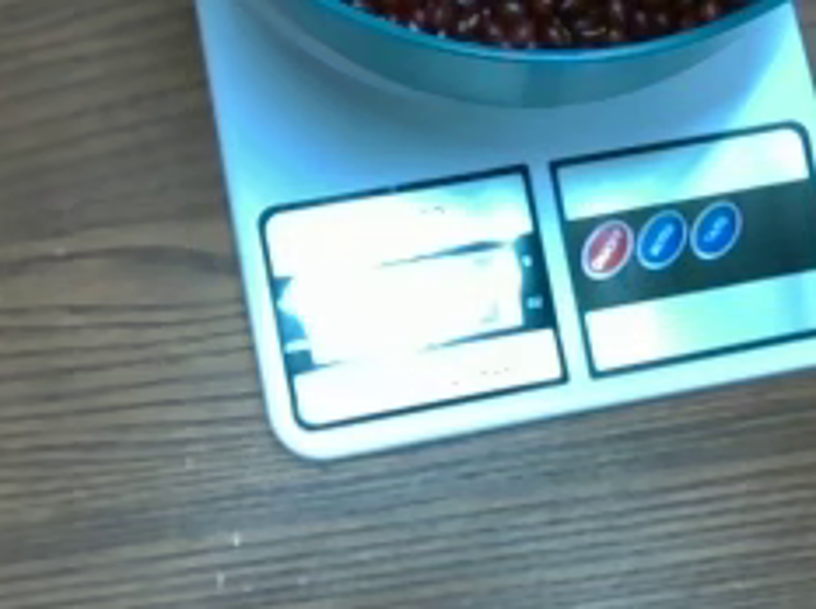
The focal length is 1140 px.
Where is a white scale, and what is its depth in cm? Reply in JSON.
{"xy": [527, 264], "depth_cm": 28.7}
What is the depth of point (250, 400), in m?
0.293
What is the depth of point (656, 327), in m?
0.290
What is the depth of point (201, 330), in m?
0.295
